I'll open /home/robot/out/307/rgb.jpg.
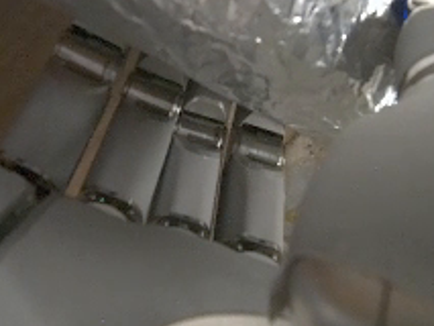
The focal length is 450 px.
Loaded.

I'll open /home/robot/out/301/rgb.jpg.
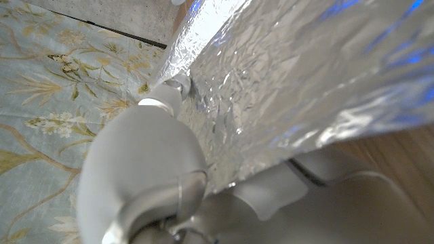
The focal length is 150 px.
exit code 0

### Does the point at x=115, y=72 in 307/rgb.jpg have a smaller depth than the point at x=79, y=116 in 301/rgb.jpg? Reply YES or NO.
YES

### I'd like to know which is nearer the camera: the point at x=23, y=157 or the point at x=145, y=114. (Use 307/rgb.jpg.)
the point at x=23, y=157

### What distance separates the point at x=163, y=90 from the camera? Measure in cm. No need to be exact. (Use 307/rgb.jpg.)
12 cm

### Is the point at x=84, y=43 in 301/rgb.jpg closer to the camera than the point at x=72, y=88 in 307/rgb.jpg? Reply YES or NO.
NO

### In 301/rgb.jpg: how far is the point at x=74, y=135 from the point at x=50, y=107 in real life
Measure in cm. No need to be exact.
10 cm

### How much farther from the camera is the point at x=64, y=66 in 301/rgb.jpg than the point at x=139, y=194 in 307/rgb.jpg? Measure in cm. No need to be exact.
38 cm

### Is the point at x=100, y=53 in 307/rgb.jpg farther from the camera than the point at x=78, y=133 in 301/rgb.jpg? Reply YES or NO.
NO

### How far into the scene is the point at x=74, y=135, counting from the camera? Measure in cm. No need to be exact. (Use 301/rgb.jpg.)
39 cm

